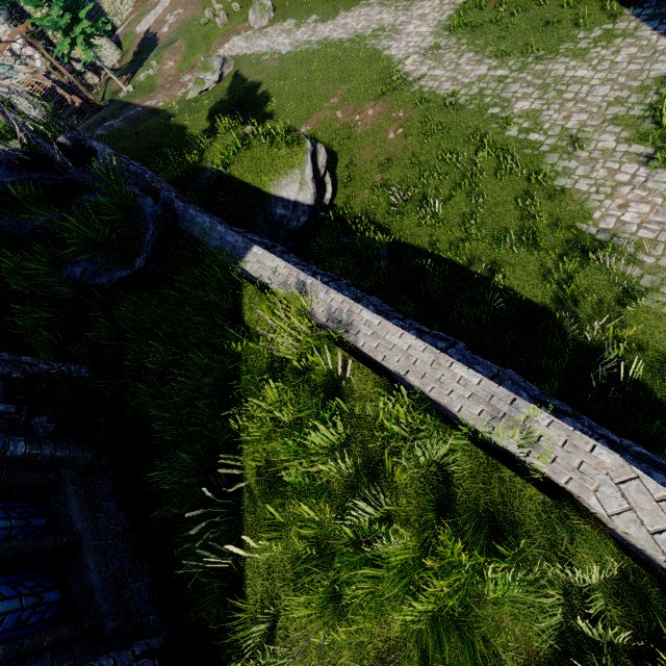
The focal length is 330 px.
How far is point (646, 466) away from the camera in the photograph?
372 centimetres

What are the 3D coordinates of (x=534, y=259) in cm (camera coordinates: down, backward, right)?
(-199, -904, 547)

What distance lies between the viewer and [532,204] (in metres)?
9.73

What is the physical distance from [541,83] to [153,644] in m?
16.8

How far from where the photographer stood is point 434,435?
3586mm

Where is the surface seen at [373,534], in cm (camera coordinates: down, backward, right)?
(204, -337, 41)

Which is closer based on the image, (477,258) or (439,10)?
(477,258)

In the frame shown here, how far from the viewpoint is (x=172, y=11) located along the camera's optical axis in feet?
127

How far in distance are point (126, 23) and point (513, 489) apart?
65.6 metres

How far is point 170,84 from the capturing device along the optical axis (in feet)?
93.5

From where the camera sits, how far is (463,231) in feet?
33.6

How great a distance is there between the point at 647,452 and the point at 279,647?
4.57 meters

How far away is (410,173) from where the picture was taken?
1238 centimetres

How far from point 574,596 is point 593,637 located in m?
0.39

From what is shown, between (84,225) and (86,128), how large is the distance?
30.0 meters

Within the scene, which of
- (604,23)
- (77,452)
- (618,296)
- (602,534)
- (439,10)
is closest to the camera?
(602,534)

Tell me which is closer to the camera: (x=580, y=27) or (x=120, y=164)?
(x=120, y=164)

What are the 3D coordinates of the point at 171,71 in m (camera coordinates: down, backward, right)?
(-23.06, -29.34, -14.26)

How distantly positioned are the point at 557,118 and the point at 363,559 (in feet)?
44.2

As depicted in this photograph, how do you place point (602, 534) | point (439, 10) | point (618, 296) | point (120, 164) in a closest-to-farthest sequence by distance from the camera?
1. point (602, 534)
2. point (618, 296)
3. point (120, 164)
4. point (439, 10)

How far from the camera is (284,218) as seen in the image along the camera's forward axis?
33.9 feet

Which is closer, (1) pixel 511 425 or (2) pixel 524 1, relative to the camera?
(1) pixel 511 425

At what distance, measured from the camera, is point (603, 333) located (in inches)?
301
